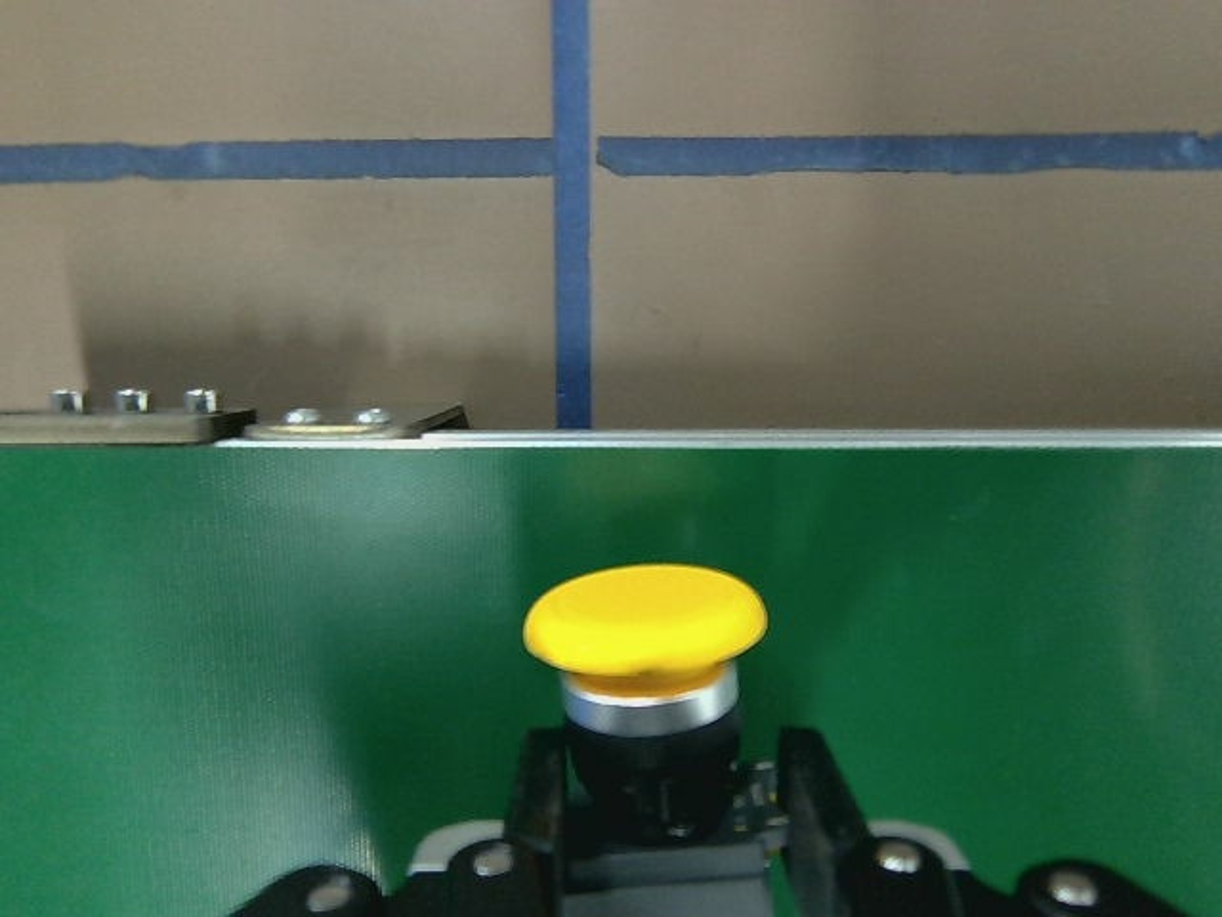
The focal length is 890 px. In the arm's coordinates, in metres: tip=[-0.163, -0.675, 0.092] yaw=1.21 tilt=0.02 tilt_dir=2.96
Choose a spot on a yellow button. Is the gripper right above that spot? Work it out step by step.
Yellow button: at (652, 621)
Going straight down, the gripper lands at: (684, 779)
Gap right in the picture ≈ -0.006 m
Gap up in the picture ≈ 0.032 m
Picture right, in the arm's axes = (cos(yaw), sin(yaw)) = (cos(1.21), sin(1.21)) = (0.353, 0.936)
Picture up, in the arm's axes = (-sin(yaw), cos(yaw)) = (-0.936, 0.353)
Move = gap right × picture right + gap up × picture up = -0.006 × (0.353, 0.936) + 0.032 × (-0.936, 0.353) = (-0.032, 0.006) m
Target = tip + move = (-0.163, -0.675) + (-0.032, 0.006) = (-0.195, -0.669) m
Length of the move = √((-0.032)² + 0.006²) = 0.033 m
Lined up (within 0.02 m)? 0.033 ≥ 0.02, so no
